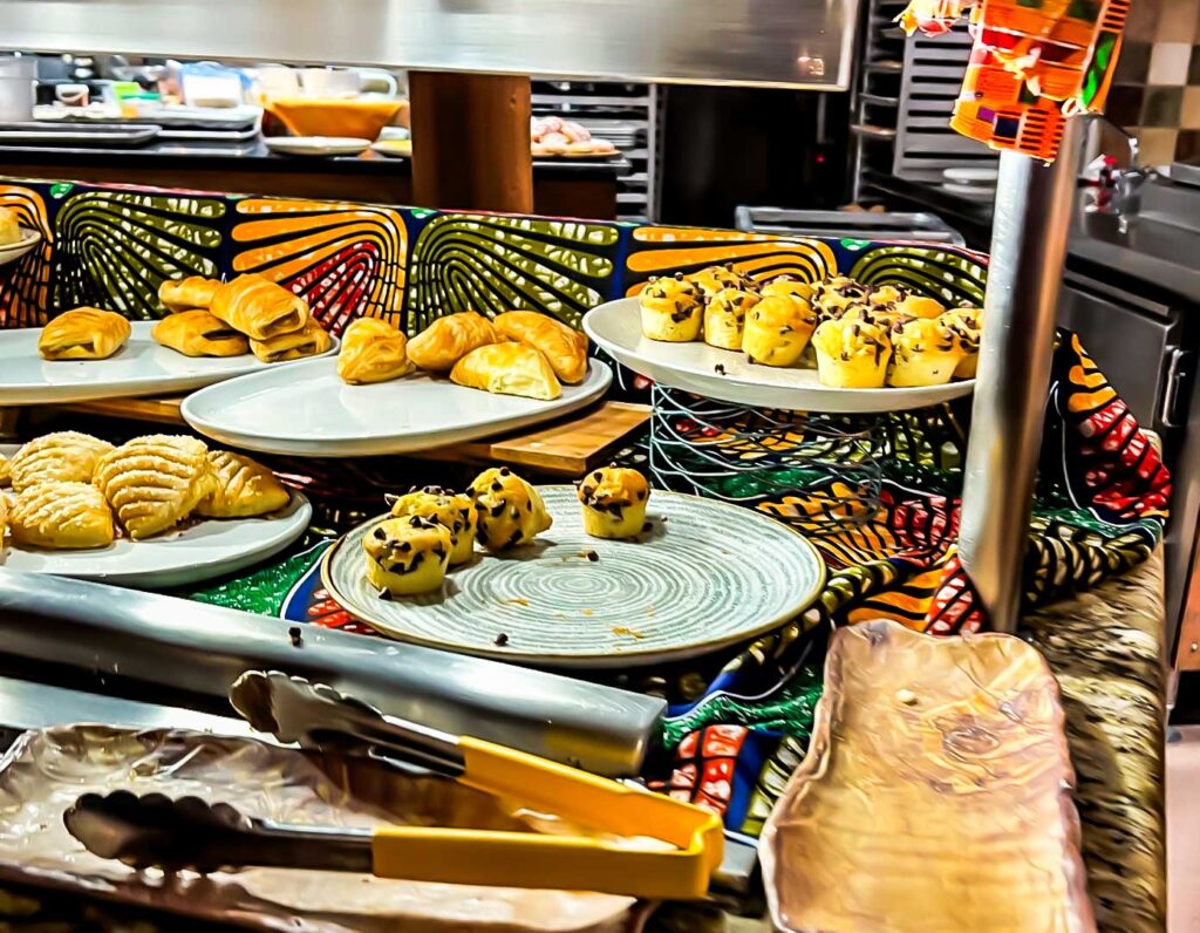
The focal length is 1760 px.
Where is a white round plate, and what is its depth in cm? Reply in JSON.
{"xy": [602, 594], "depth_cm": 98.3}
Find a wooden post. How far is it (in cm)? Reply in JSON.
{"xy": [470, 142], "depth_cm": 150.3}
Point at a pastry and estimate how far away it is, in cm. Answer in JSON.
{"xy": [155, 482], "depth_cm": 105.6}
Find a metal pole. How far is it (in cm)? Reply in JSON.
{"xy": [1013, 372], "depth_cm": 89.2}
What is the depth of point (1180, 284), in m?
2.019
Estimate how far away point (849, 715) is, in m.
0.827
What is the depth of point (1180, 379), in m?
2.038
